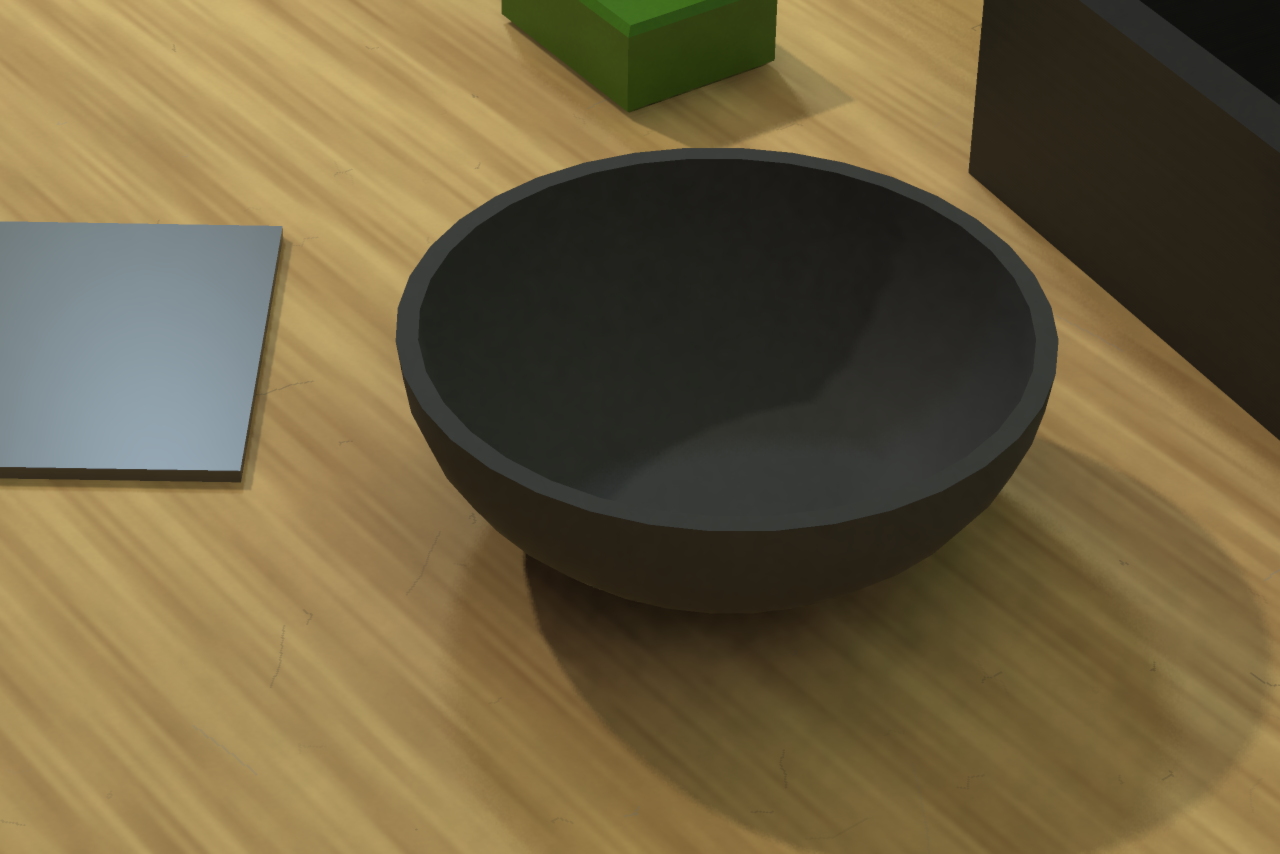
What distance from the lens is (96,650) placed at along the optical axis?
0.43 meters

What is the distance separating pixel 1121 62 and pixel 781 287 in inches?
2.36

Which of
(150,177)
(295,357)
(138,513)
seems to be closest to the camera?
(138,513)

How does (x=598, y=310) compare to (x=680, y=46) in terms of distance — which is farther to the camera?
(x=680, y=46)

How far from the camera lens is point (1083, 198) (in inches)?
19.54

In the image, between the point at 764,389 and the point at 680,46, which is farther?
the point at 680,46

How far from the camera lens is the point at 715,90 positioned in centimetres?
54.4

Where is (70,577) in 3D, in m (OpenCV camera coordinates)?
(-0.077, 0.020, 0.440)

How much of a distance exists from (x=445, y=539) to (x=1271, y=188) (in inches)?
4.90

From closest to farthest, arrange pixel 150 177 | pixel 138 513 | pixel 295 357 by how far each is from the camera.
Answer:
pixel 138 513 → pixel 295 357 → pixel 150 177

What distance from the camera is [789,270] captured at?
1.553ft

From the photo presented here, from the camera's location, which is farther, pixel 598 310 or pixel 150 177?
pixel 150 177

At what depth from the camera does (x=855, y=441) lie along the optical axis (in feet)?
1.51

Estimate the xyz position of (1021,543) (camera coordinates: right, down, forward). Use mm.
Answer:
(53, 16, 449)

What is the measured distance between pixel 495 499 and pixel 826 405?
0.07m

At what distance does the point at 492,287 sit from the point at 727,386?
0.124 ft

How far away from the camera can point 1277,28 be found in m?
0.53

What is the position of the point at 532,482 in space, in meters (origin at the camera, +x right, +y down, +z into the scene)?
(-0.013, 0.007, 0.408)

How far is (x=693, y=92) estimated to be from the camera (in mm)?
543

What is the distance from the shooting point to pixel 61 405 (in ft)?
1.53

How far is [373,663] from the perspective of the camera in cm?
42.7

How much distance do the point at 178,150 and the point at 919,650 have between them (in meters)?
0.17
